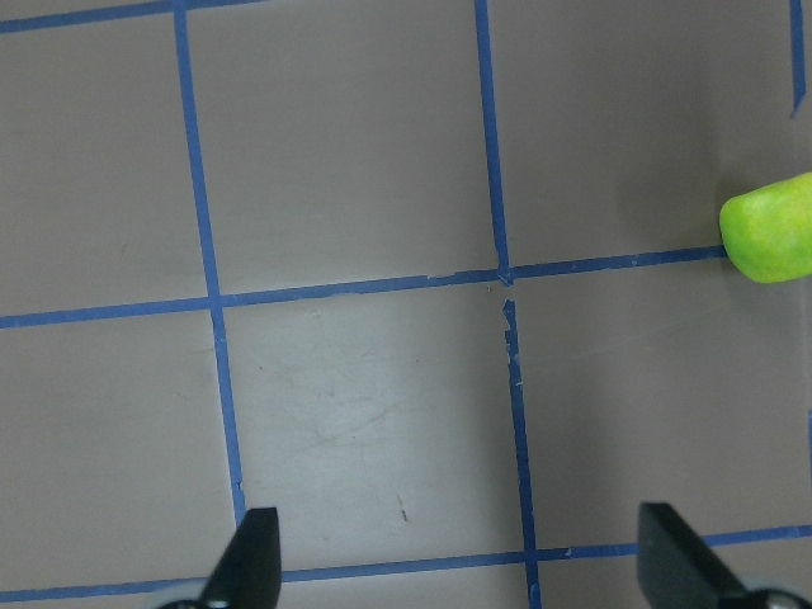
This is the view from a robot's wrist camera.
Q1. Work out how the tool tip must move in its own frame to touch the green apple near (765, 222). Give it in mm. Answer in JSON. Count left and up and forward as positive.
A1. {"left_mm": -237, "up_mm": 87, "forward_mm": 267}

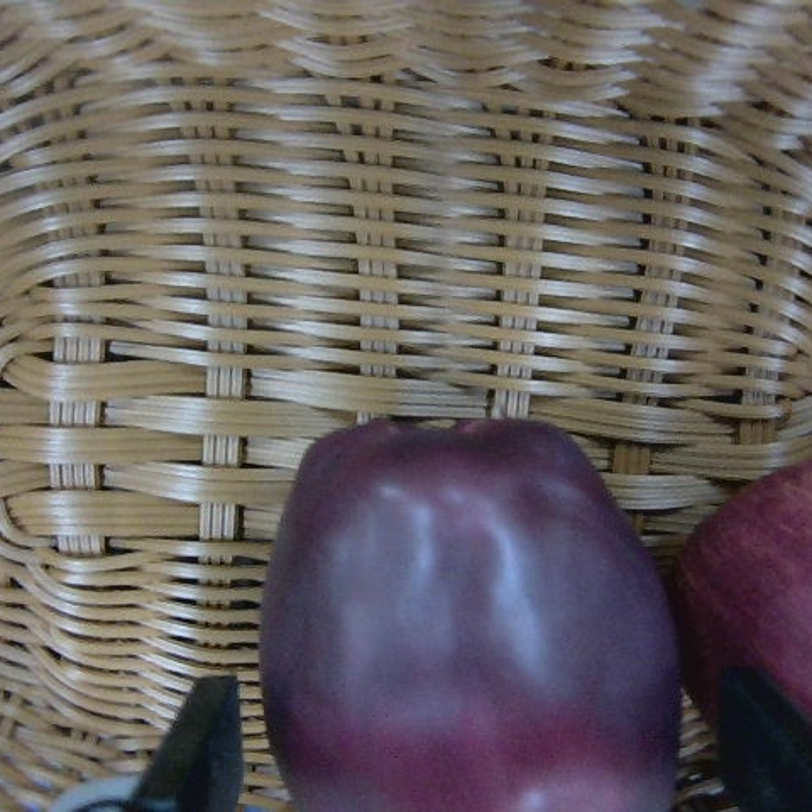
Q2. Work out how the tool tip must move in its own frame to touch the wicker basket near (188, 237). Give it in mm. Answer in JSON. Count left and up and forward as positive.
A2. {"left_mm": 61, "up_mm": 92, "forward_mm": 19}

